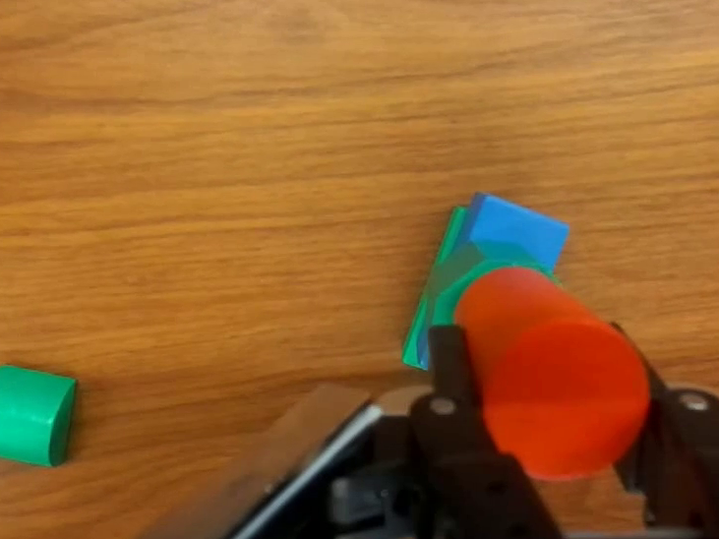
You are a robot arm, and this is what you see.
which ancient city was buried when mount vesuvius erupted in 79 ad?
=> pompeii was buried by the eruption, along with nearby herculaneum.
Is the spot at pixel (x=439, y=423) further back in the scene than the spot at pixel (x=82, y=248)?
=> nope
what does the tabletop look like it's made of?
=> wood, or something wood-look
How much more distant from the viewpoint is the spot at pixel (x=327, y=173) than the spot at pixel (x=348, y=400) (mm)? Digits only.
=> 140
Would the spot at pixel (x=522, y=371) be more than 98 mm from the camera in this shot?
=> yep
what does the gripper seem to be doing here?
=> stacking toy blocks
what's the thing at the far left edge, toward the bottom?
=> a green cylinder-shaped block
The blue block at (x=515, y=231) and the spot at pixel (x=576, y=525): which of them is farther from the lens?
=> spot at pixel (x=576, y=525)
